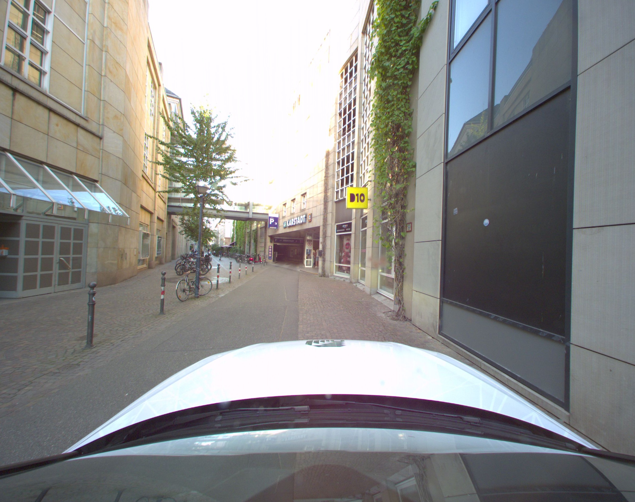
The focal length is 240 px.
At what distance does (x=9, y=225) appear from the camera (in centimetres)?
673

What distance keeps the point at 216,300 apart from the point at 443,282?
22.2 feet

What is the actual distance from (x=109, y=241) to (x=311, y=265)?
46.6 feet

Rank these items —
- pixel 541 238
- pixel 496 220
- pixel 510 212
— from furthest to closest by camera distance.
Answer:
pixel 496 220 > pixel 510 212 > pixel 541 238

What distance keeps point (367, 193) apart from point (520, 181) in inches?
262

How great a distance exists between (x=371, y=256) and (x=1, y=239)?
436 inches

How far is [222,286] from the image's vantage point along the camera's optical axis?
10.8 m

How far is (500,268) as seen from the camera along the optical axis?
9.60 feet

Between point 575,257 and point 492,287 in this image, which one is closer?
point 575,257

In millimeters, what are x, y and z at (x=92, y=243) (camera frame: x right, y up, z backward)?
(-8436, 220, -8739)

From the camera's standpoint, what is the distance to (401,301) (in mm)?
5859

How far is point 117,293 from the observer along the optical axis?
26.3 feet

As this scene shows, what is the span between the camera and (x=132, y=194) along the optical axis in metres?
11.4

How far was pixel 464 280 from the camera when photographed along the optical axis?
3531 mm

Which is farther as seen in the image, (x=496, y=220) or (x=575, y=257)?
(x=496, y=220)

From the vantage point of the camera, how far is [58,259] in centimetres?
766

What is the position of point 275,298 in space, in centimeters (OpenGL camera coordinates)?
(-152, -160, -781)

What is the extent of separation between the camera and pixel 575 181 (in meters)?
2.12

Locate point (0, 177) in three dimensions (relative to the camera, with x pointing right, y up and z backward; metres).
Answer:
(-8.21, 1.81, -6.06)

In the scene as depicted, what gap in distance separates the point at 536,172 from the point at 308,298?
21.0ft

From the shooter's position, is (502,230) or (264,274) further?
(264,274)

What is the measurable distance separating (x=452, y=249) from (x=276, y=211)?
23052 millimetres

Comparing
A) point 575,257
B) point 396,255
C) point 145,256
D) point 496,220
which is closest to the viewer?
point 575,257
